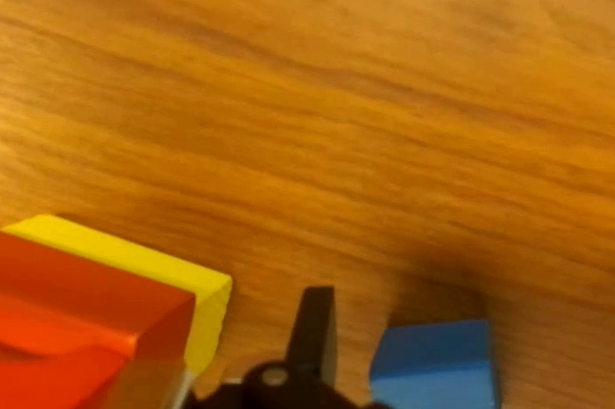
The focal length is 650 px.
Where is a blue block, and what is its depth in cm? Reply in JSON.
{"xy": [434, 367], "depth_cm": 16.0}
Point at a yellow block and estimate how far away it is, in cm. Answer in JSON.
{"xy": [78, 238], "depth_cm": 18.6}
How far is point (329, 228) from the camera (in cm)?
18.7
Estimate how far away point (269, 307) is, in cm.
19.5
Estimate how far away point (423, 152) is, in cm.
17.8
